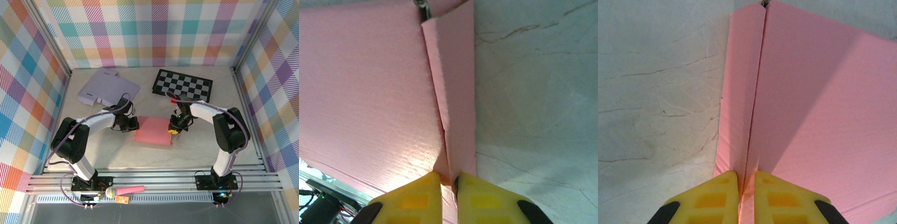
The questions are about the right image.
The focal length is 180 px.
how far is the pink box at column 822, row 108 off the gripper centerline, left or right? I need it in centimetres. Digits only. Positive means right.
4.2

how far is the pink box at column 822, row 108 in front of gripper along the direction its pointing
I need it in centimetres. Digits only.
2.3

